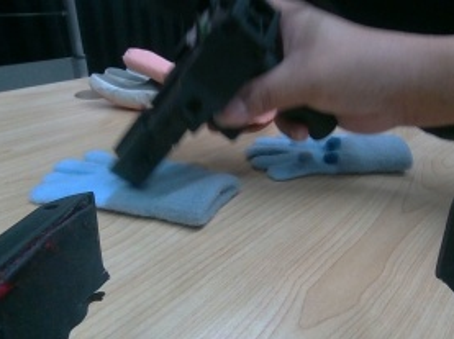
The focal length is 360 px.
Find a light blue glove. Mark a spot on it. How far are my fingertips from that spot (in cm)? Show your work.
Where the fingertips would meet: at (266, 220), depth ≈ 11.4 cm
Light blue glove: at (348, 153), depth ≈ 28.8 cm
Ahead = object depth − fingertip depth = 28.8 − 11.4 = 17.4 cm
Right of the fingertips ≈ 8.1 cm
Down from the fingertips ≈ -4.3 cm
Distance = √(ahead² + right² + down²) = √(17.4² + 8.1² + (-4.3)²) = 19.7 cm
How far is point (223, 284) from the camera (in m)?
0.18
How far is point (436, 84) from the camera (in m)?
0.20
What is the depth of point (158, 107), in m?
0.22
